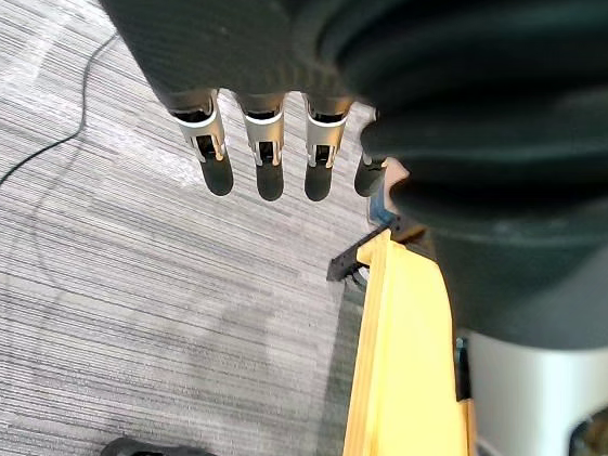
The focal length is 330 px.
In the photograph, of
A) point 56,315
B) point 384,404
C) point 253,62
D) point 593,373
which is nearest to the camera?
point 593,373

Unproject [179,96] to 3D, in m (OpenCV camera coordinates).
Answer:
(-0.036, -0.038, 0.098)

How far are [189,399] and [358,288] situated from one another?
0.379 m

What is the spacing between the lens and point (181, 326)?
53.3cm

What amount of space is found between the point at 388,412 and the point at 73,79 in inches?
31.07

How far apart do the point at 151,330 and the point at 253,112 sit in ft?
1.590

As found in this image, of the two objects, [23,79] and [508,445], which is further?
[23,79]

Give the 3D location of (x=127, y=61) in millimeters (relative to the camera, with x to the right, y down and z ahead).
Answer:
(-368, -346, 709)

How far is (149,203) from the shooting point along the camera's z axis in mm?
604

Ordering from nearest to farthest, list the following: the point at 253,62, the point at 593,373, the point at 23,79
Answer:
the point at 593,373
the point at 253,62
the point at 23,79

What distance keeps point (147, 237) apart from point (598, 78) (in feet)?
2.033

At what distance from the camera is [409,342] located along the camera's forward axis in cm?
44.4

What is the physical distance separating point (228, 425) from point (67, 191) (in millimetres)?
475

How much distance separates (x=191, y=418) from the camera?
0.490 m

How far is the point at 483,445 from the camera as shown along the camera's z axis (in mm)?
72

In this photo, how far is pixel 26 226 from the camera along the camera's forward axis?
0.525m

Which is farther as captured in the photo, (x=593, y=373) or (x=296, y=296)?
(x=296, y=296)

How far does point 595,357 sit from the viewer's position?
0.174 feet

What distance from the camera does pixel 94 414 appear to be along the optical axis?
46.0cm

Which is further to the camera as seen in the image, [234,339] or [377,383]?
[234,339]

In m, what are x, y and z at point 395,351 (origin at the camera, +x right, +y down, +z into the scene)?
(0.122, 0.165, 0.433)

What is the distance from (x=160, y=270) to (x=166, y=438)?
0.854 ft

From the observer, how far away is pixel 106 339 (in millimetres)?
494
